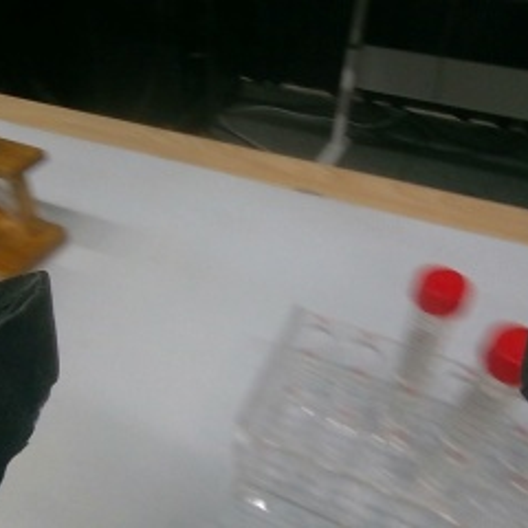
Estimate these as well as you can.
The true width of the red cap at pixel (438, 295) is 0.017 m.
